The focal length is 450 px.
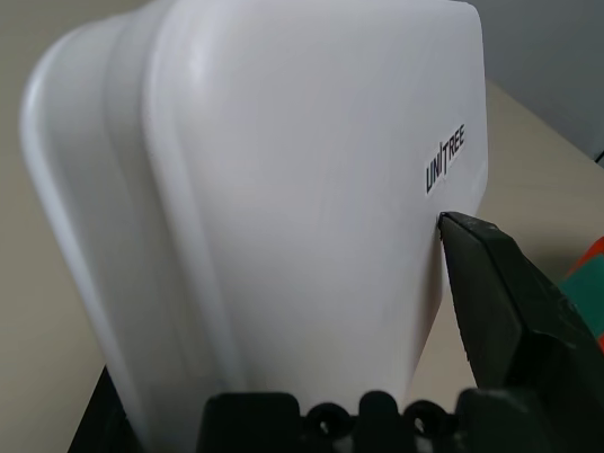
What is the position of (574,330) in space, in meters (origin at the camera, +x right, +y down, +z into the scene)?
(0.047, 0.018, 0.076)

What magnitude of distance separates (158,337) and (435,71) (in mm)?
109

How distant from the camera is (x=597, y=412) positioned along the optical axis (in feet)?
0.213

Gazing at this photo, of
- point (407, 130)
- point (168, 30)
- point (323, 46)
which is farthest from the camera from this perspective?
point (407, 130)

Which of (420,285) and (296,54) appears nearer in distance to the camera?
(296,54)

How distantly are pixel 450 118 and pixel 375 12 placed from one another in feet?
0.194

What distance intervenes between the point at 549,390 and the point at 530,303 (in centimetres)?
1.5

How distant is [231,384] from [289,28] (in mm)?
58

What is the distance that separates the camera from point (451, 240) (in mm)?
122

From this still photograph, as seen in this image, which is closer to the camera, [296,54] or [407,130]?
[296,54]

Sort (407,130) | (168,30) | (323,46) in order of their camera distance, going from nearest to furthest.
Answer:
(168,30)
(323,46)
(407,130)

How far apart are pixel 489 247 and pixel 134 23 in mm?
81

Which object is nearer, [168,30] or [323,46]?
[168,30]

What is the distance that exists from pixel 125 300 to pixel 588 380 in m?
0.073

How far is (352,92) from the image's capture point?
8.9cm

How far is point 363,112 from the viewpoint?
0.093m

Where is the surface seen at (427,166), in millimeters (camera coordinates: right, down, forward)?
(36, -17, 127)

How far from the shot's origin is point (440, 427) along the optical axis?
0.061m

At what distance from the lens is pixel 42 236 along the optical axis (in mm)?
297

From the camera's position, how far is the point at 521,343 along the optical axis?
0.257 feet

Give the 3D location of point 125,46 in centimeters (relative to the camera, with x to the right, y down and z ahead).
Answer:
(-2.4, -2.4, 6.0)

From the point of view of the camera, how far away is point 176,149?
0.191 ft

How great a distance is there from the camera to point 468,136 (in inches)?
6.70
